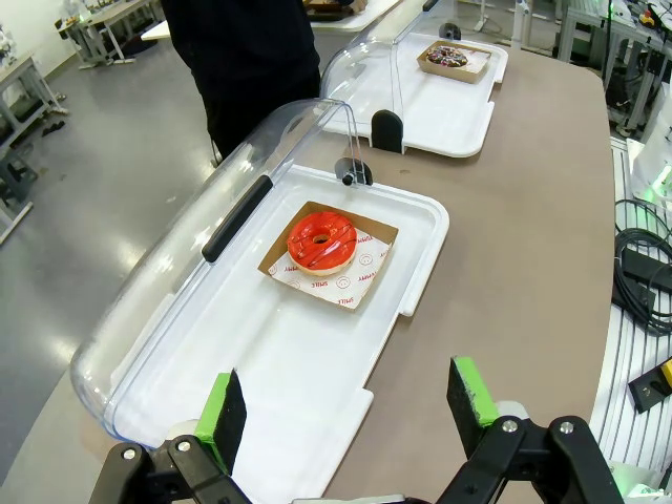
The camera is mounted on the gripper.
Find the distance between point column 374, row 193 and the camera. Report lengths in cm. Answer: about 54.3 cm
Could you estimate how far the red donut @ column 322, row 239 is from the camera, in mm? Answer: about 494 mm
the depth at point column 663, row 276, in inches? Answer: about 21.5 in
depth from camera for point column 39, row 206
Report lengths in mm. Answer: about 2307 mm
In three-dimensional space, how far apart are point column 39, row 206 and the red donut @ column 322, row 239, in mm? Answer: about 2938 mm
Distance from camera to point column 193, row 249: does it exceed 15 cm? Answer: yes
